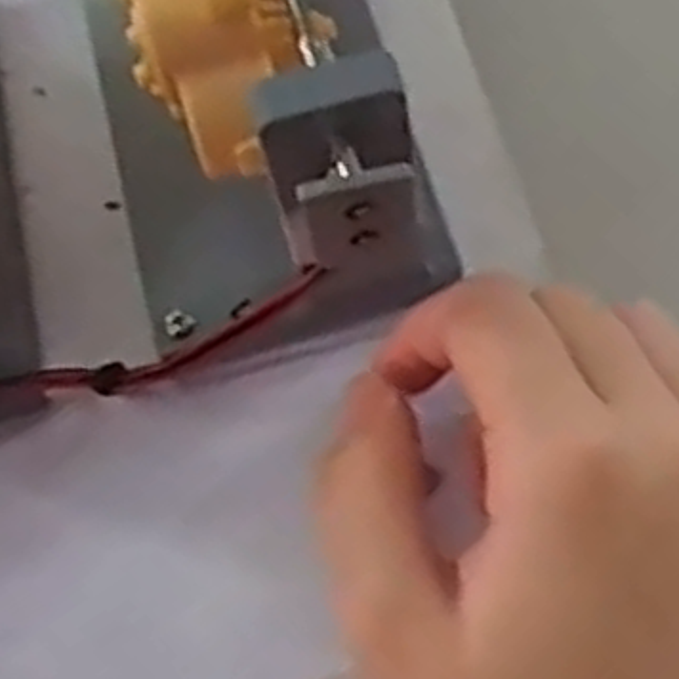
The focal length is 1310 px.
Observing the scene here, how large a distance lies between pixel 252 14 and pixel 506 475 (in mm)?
99

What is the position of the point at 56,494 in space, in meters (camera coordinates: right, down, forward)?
(-0.059, 0.032, 0.295)

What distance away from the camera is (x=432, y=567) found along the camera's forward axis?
254 mm

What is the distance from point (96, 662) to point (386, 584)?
0.07 m

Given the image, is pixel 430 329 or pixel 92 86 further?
pixel 92 86

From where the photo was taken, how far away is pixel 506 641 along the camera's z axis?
236 mm

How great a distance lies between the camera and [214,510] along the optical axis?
291 millimetres

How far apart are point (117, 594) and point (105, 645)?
10mm

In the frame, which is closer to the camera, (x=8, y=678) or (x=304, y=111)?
(x=304, y=111)

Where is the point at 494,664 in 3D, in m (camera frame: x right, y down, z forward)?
(0.028, 0.057, 0.237)

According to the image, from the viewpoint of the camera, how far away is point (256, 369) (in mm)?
304

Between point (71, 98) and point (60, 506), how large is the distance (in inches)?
4.10

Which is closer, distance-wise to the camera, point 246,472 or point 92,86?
point 246,472

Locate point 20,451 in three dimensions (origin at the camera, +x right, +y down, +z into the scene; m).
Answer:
(-0.068, 0.023, 0.300)

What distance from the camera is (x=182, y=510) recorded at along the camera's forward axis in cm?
29.2

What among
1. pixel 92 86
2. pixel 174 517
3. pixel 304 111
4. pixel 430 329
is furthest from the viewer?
pixel 92 86

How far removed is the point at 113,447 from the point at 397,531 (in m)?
0.07

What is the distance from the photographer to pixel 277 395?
29.9cm

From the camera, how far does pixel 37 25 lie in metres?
0.34

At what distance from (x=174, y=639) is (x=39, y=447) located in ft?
0.17

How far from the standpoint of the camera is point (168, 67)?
0.25 metres

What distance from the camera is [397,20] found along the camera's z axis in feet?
1.10

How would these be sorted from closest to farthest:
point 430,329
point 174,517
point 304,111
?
point 304,111
point 430,329
point 174,517
